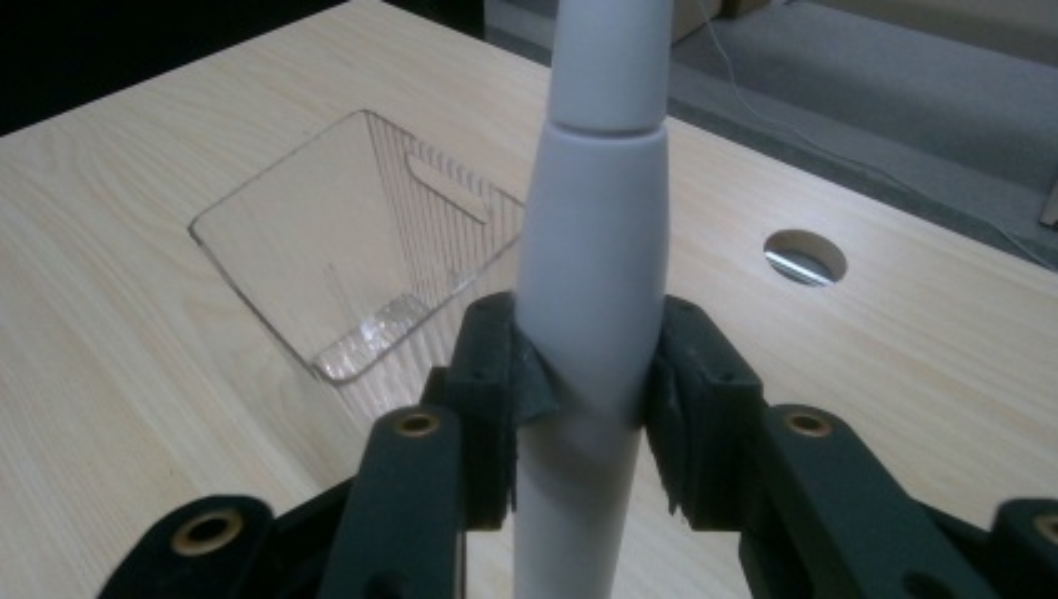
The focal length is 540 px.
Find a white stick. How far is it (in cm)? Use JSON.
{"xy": [597, 218], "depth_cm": 7.7}
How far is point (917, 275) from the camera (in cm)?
32.9
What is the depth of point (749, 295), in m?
0.319
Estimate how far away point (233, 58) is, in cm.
51.0
